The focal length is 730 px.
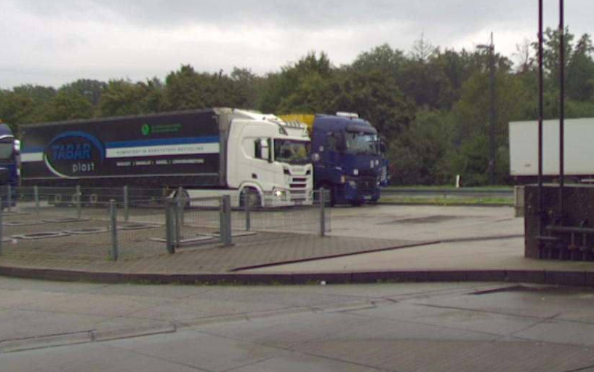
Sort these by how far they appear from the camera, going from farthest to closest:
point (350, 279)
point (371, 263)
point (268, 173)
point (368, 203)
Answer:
1. point (368, 203)
2. point (268, 173)
3. point (371, 263)
4. point (350, 279)

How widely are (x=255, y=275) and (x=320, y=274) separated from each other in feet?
2.79

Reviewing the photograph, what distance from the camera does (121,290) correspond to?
9.95m

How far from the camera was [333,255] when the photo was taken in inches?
464

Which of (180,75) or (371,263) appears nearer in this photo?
(371,263)

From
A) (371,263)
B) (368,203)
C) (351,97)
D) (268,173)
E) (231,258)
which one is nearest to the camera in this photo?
(371,263)

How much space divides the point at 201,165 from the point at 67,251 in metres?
17.4

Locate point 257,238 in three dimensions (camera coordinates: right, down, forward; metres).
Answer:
(-0.75, 0.99, 14.44)

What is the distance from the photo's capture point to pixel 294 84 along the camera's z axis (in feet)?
181

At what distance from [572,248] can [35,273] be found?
25.5 ft

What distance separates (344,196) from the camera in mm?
30445

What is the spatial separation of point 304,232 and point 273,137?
14638 mm

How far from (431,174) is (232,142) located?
25485 mm

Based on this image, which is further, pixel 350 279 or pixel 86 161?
pixel 86 161

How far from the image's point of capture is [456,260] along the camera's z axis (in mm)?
10799

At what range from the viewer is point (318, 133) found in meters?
31.4

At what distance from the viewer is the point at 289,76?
54854mm

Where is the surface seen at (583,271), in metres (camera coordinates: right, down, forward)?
(3.73, 1.08, 9.15)

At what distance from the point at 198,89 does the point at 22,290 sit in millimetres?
52548

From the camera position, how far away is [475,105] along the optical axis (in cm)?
4944

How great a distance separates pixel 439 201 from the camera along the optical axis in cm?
3227

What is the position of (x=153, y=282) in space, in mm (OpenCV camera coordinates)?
(-1920, 1265, 10187)

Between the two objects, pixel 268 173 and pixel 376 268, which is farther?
pixel 268 173
